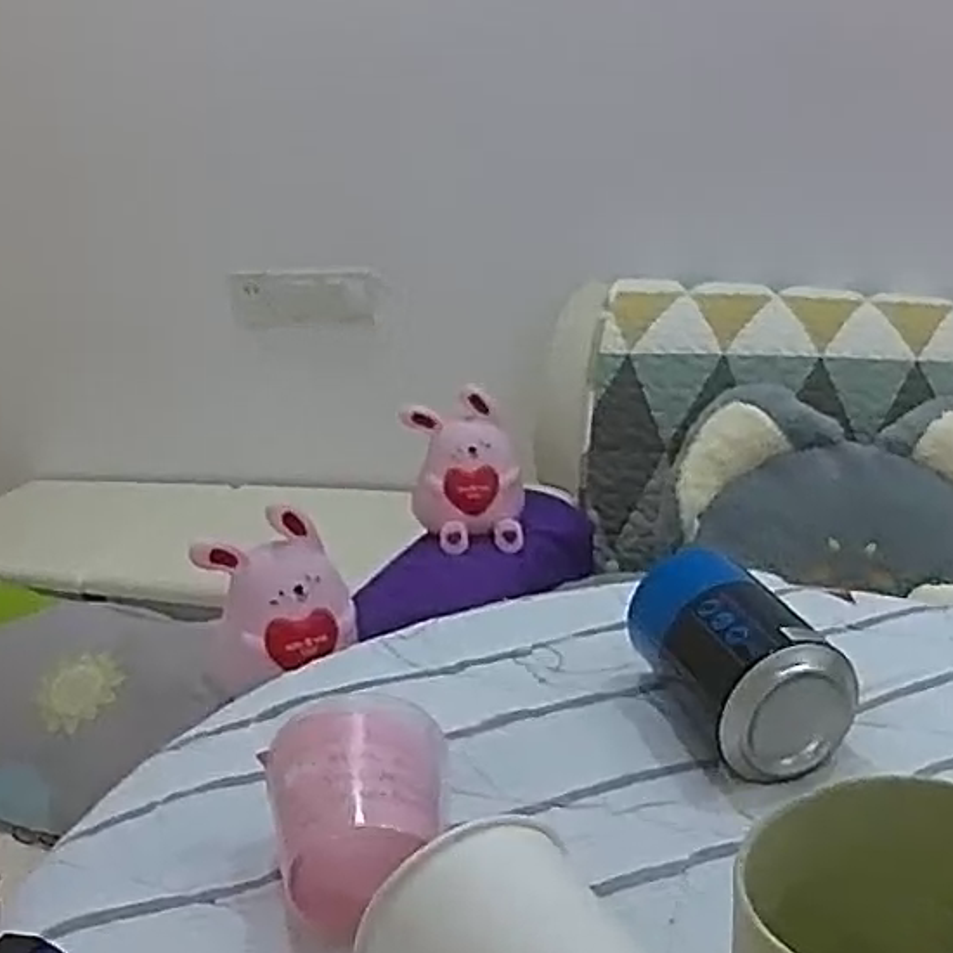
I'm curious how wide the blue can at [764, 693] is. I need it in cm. Approximately 6.5 centimeters
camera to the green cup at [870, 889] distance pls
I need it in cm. Approximately 25.4 centimeters
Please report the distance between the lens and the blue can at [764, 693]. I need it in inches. Approximately 16.2 inches
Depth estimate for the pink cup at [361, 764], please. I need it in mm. Approximately 355 millimeters
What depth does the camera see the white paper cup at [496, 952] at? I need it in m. Approximately 0.266 meters
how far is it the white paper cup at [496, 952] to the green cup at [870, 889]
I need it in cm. Approximately 9.7 centimeters
